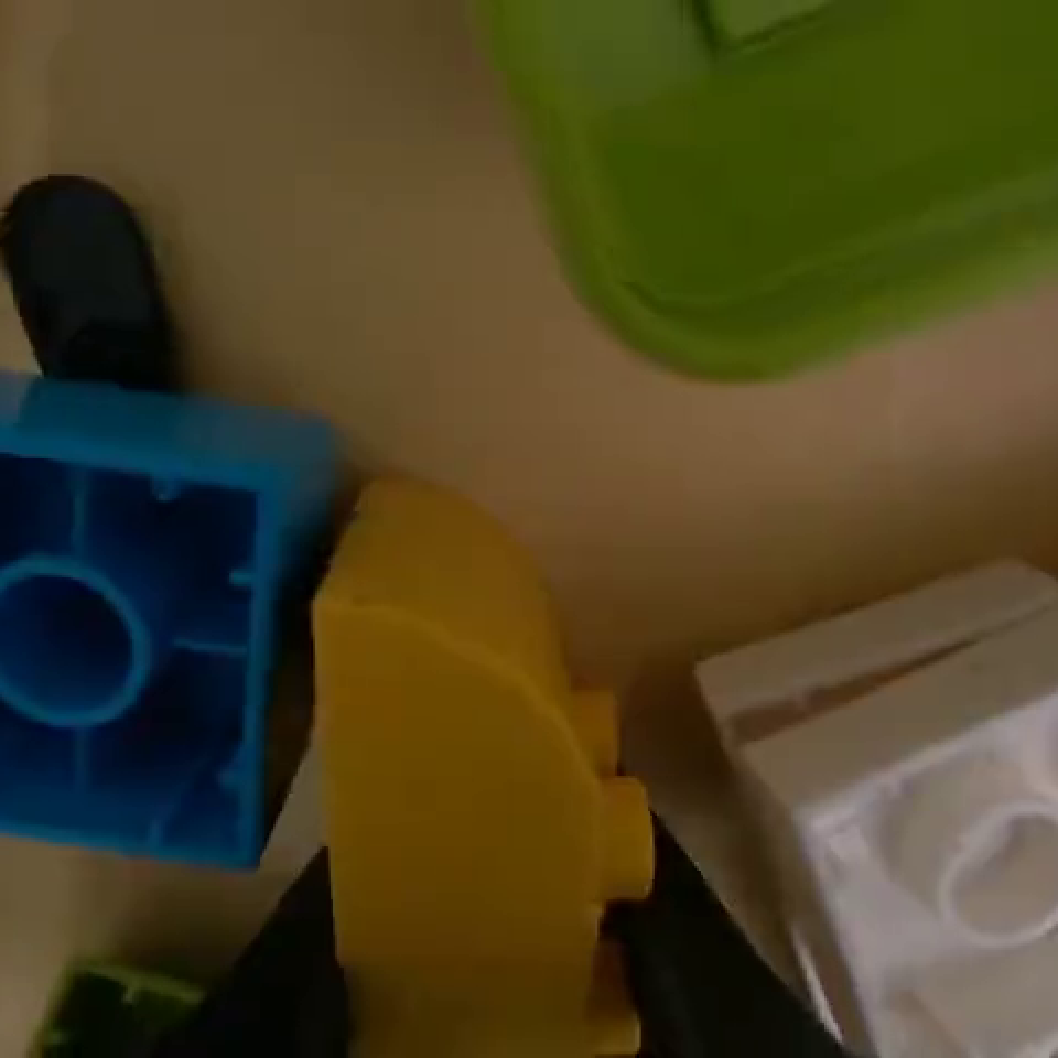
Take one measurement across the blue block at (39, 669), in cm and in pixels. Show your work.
Physical size ≈ 3.7 cm
Endpoints: (15, 832), (83, 383)
Size in the image = √((83 - 15)² + (832 - 383)²) = 454 px
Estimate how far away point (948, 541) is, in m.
0.088
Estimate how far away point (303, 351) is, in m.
0.084
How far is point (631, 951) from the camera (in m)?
0.069
